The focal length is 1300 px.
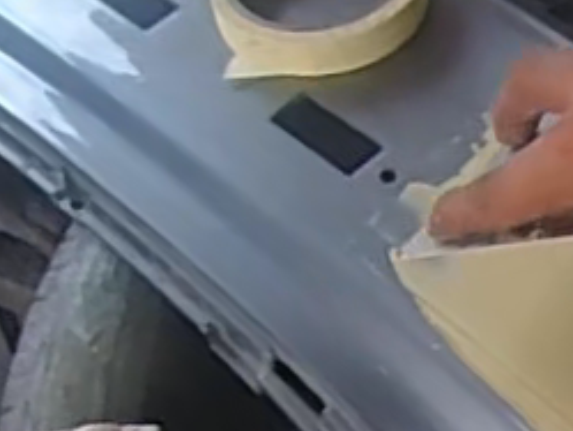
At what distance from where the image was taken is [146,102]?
60.3cm

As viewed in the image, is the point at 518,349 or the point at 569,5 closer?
the point at 518,349

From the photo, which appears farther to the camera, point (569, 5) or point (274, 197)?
point (569, 5)

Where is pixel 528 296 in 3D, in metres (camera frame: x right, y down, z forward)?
(0.089, 0.030, 0.477)

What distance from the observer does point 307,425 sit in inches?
19.68

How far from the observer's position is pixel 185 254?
1.847 feet

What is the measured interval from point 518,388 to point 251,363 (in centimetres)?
11.3

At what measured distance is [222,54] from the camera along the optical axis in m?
0.606

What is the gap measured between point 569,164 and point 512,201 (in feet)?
0.119

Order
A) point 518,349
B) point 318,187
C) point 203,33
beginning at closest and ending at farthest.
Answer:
point 518,349 → point 318,187 → point 203,33

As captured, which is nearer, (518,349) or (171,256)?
(518,349)

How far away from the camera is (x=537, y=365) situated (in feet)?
1.533

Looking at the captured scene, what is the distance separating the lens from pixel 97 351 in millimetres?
571

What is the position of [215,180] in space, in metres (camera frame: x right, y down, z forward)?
(-0.029, -0.014, 0.566)

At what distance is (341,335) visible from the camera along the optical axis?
510 millimetres

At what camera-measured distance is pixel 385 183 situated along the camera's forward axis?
1.749ft

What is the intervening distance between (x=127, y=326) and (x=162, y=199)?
2.21 inches

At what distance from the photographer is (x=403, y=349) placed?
493 mm

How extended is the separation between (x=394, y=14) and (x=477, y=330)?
16.6 cm

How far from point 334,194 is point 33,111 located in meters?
0.166

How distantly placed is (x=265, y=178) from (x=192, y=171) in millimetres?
38

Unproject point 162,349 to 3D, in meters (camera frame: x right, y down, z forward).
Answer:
(-0.052, 0.057, 0.571)

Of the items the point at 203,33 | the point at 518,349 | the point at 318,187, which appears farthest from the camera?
the point at 203,33
